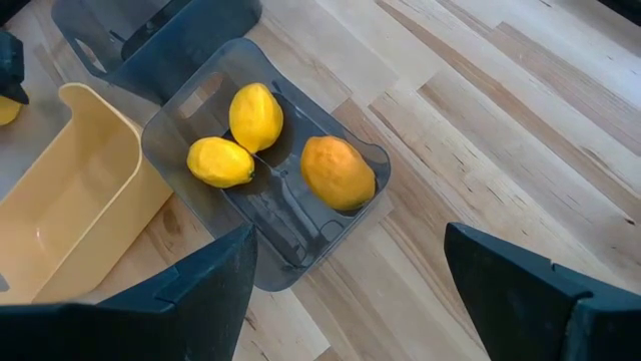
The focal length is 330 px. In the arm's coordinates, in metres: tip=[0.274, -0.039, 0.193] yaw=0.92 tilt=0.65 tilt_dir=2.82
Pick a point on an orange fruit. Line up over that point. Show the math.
Orange fruit: pixel (337, 172)
Going straight down, the gripper lands at: (390, 255)
Gap right in the picture ≈ -0.037 m
Gap up in the picture ≈ 0.066 m
Picture right, in the arm's axes = (cos(yaw), sin(yaw)) = (cos(0.92), sin(0.92)) = (0.606, 0.796)
Picture up, in the arm's axes = (-sin(yaw), cos(yaw)) = (-0.796, 0.606)
Move = gap right × picture right + gap up × picture up = -0.037 × (0.606, 0.796) + 0.066 × (-0.796, 0.606) = (-0.075, 0.011) m
Target = tip + move = (0.274, -0.039) + (-0.075, 0.011) = (0.199, -0.028) m
Distance to move = √((-0.075)² + 0.011²) = 0.076 m
Lined up already (within 0.02 m)? 0.076 ≥ 0.02, so no
